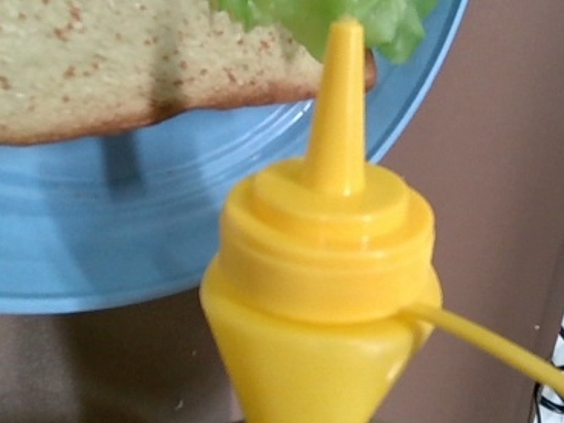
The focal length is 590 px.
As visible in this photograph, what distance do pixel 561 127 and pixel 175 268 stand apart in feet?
0.791

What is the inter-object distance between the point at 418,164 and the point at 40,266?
14.7 cm

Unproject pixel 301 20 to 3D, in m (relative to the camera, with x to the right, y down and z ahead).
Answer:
(0.005, -0.043, 0.132)

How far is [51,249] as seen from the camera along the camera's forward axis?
0.429 feet

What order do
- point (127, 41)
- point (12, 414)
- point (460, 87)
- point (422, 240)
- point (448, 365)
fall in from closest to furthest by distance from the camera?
1. point (422, 240)
2. point (127, 41)
3. point (12, 414)
4. point (460, 87)
5. point (448, 365)

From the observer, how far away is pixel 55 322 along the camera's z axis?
6.19 inches

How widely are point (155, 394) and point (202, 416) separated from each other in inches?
0.94

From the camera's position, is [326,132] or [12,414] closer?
[326,132]

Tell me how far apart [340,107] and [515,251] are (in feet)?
0.834

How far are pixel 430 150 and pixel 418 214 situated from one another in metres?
0.139

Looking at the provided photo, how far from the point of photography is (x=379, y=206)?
9.4cm

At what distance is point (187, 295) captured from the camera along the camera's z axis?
0.593 feet

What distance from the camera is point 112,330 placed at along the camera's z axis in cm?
16.9

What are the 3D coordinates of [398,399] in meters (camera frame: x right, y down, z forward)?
(0.057, 0.091, 0.286)

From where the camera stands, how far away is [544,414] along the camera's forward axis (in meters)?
0.454

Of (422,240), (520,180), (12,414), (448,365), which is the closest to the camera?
(422,240)

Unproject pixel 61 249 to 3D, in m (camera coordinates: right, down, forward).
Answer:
(-0.046, 0.008, 0.132)

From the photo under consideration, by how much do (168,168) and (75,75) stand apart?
0.039 metres

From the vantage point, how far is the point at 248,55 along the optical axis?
13.6 centimetres

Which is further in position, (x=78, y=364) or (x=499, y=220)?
(x=499, y=220)

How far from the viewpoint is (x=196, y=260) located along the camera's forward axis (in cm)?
14.8

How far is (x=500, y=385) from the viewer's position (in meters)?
0.370

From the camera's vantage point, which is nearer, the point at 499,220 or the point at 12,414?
the point at 12,414
